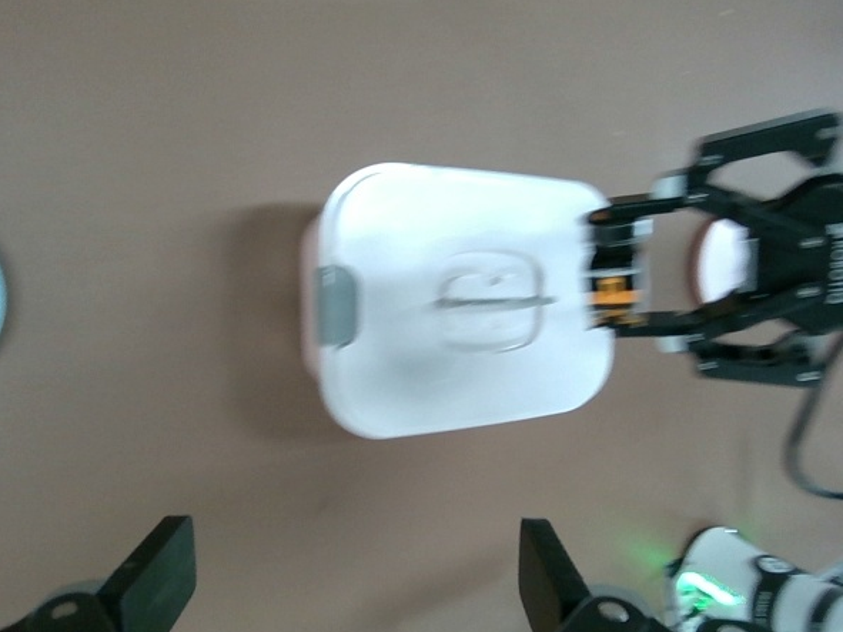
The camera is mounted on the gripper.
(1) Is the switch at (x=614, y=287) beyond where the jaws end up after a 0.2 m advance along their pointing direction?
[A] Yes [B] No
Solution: [B] No
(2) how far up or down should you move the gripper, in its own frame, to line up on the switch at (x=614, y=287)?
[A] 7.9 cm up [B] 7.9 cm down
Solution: [A] 7.9 cm up
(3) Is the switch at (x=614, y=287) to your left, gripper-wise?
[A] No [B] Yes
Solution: [A] No
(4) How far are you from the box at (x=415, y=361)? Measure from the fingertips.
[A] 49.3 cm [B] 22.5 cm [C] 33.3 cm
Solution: [C] 33.3 cm
